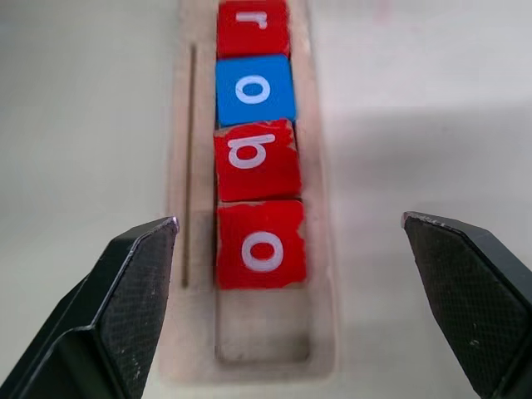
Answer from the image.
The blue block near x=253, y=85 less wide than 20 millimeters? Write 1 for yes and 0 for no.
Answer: 0
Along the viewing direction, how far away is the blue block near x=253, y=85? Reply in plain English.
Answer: I'd say 133 millimeters.
